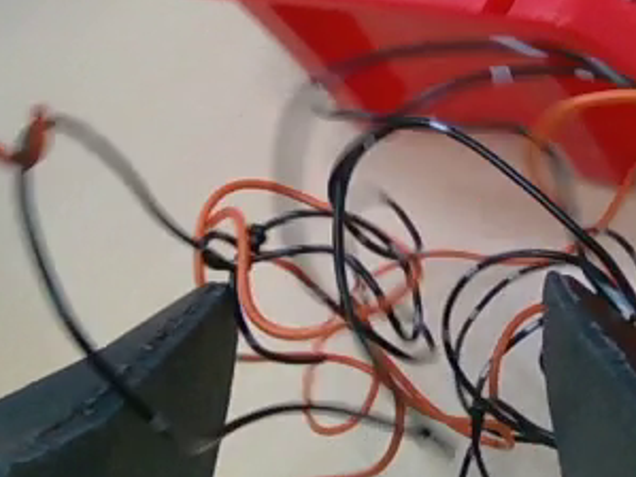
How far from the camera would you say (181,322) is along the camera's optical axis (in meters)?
0.12

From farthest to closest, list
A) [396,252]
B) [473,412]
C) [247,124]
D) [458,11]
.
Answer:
[247,124], [396,252], [473,412], [458,11]

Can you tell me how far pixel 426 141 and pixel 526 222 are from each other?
0.05 metres

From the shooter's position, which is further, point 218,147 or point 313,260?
point 218,147

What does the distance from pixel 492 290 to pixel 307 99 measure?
0.399 ft

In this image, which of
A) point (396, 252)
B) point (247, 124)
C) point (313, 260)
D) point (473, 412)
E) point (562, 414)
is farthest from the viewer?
point (247, 124)

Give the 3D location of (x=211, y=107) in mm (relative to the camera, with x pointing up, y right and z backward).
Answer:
(54, -43, -353)

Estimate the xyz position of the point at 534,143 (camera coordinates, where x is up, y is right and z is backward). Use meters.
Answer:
(0.028, 0.065, -0.244)

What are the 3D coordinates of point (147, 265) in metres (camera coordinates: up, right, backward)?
(-0.010, -0.064, -0.329)

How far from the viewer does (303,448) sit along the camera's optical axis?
24.9 centimetres

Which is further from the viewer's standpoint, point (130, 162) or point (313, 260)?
point (130, 162)

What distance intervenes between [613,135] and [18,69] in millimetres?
365

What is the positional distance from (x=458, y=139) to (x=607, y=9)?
0.10 m

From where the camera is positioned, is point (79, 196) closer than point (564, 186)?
No

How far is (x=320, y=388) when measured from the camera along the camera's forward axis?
0.26 meters

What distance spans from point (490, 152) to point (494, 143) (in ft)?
0.04

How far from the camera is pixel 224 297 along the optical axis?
0.14m

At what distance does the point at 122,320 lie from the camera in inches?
12.69

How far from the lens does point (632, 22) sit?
165 millimetres

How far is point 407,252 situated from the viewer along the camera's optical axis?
25.8 cm

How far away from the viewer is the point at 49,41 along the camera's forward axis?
0.47 meters

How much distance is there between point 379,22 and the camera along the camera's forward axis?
21.6 centimetres

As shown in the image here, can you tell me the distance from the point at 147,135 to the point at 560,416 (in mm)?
274
